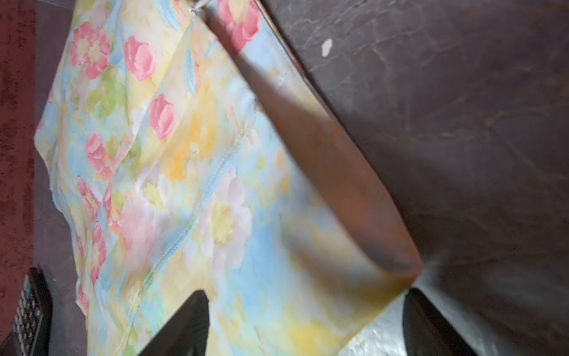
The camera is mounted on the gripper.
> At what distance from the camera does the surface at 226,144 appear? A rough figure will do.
Approximately 15 cm.
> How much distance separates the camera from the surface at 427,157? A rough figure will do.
Approximately 10 cm.
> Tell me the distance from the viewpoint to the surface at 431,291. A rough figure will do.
Approximately 11 cm.
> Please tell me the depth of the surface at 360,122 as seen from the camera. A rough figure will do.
Approximately 12 cm.
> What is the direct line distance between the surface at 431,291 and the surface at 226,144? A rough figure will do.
Approximately 11 cm.
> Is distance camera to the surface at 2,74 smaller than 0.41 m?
No.
